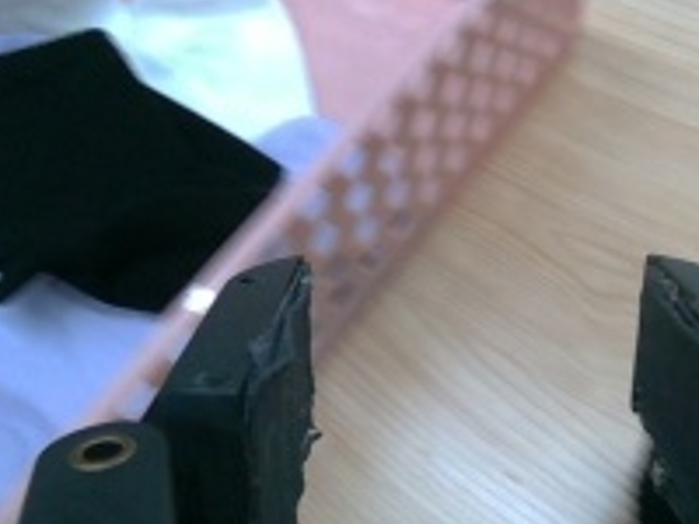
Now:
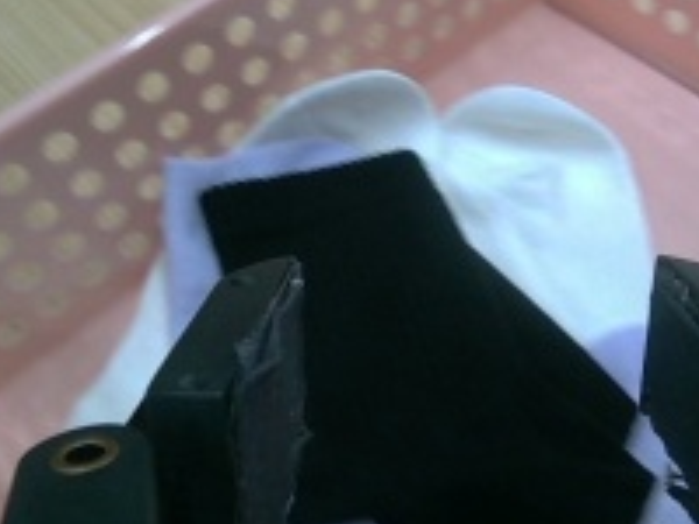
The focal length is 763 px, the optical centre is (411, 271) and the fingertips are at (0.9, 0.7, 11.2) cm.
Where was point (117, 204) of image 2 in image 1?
out of view
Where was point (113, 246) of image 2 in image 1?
out of view
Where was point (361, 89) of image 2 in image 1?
out of view
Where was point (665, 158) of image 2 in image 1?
[320, 5]
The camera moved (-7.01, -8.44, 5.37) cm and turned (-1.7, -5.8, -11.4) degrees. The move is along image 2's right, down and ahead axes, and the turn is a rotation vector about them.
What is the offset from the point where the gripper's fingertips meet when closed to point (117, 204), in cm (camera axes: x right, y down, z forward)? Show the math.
Same point in image 1: out of view, so can't triangulate
Depth by eye ≈ 22.6 cm
Right of the camera = (x − centre x) × depth ÷ focal length = (117 − 411) × 22.6 ÷ 763 = -8.7 cm
Down from the camera = (y − centre y) × depth ÷ focal length = (204 − 271) × 22.6 ÷ 763 = -2.0 cm
From the fingertips = (right, down, depth) − fingertips = (-8.7, -2.0, 22.6) − (0.9, 0.7, 11.2) = (-9.6, -2.7, 11.4) cm
If I closed now, would that point be between the fingertips? no
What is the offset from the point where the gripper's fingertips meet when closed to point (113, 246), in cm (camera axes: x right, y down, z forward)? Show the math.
Same point in image 1: out of view, so can't triangulate
Depth by eye ≈ 23.5 cm
Right of the camera = (x − centre x) × depth ÷ focal length = (113 − 411) × 23.5 ÷ 763 = -9.2 cm
Down from the camera = (y − centre y) × depth ÷ focal length = (246 − 271) × 23.5 ÷ 763 = -0.8 cm
From the fingertips = (right, down, depth) − fingertips = (-9.2, -0.8, 23.5) − (0.9, 0.7, 11.2) = (-10.1, -1.5, 12.3) cm
If I closed now, would that point be between the fingertips? no
